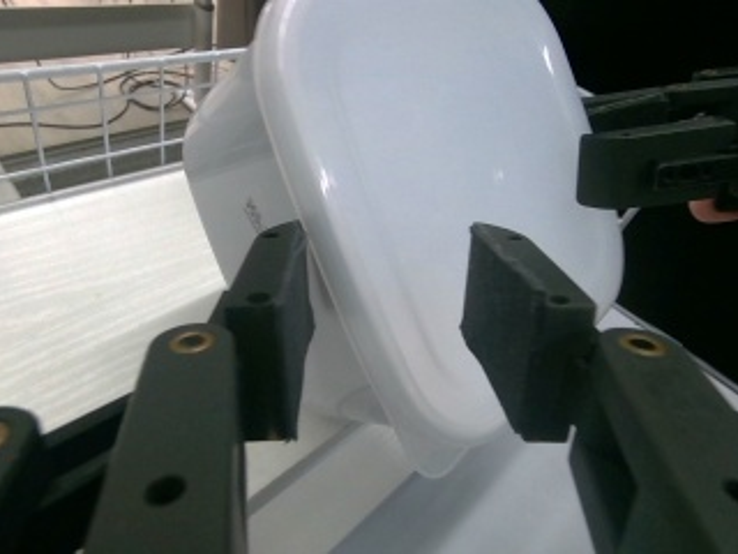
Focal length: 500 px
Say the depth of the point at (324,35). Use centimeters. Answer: 16.3 centimeters
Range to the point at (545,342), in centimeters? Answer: 8.3 centimeters
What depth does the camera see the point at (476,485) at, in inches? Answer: 14.8 inches
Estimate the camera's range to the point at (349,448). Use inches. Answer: 14.0 inches
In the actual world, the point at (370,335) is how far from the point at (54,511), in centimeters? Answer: 9.7 centimeters
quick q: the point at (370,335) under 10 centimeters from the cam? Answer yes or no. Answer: no
